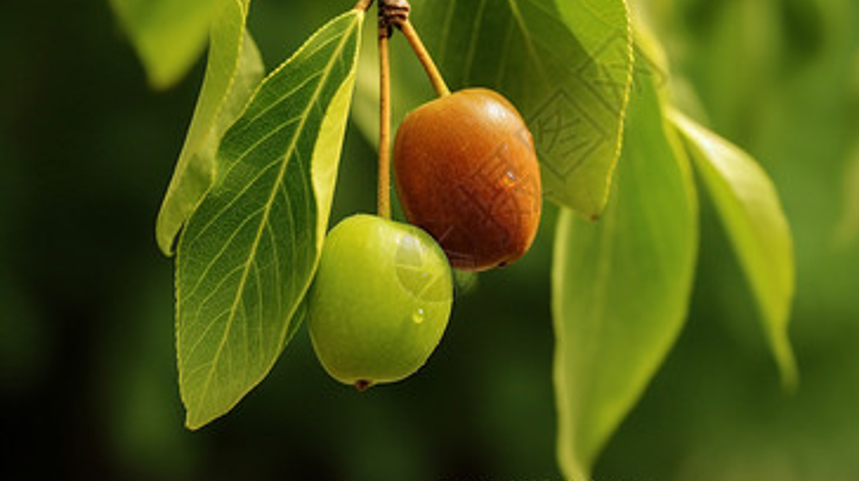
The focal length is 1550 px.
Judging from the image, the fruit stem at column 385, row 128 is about 2.6 cm long.
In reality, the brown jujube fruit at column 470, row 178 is 1.8 cm wide.
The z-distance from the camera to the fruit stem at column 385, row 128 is 20.2 cm.
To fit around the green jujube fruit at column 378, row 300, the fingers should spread 2.1 cm.
